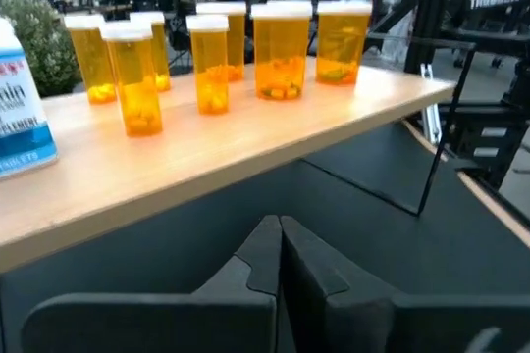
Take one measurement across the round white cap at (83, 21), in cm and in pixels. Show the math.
True span: about 2.7 cm
Edges: (65, 22), (104, 21)
Span in the image = sqrt((104 - 65)^2 + (22 - 21)^2) = 39 px
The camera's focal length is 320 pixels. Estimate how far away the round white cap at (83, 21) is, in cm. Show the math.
Depth = focal length * true span / span in the image = 320 * 2.7 / 39 = 22.2 cm
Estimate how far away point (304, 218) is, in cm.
36.4
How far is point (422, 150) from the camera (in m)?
0.51
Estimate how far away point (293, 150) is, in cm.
19.1
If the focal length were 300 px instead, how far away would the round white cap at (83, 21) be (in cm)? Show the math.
Depth = focal length * true span / span in the image = 300 * 2.7 / 39 = 20.8 cm
